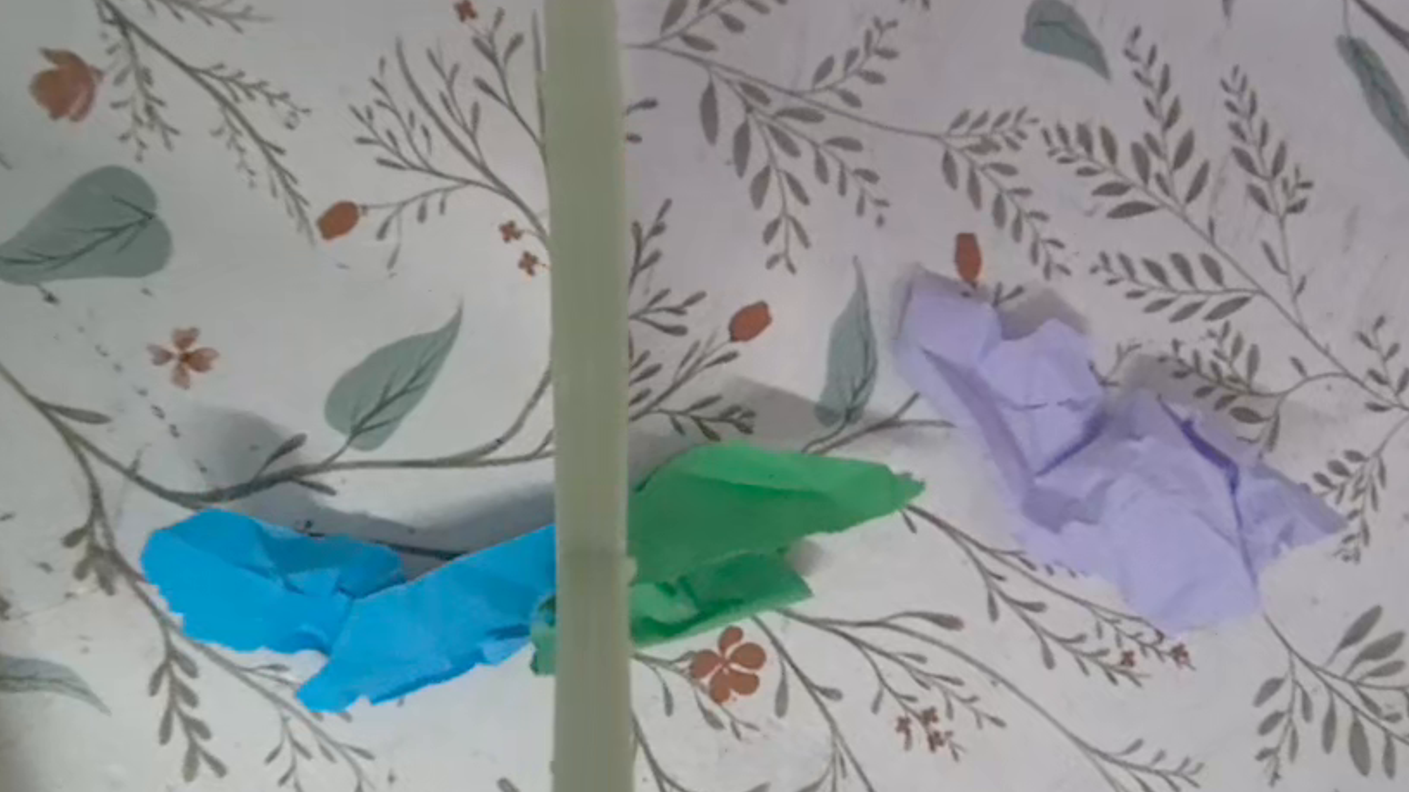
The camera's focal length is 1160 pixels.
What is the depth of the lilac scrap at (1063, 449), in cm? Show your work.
Physical size ≈ 9.3 cm
Edge pixels: (896, 333), (1258, 585)
Apparent size = sqrt((1258 - 896)^2 + (585 - 333)^2) = 441 px
Depth = focal length * physical size / apparent size = 1160 * 9.3 / 441 = 24.5 cm
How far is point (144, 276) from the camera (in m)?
0.217
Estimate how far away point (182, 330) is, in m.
0.219
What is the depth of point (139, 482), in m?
0.220
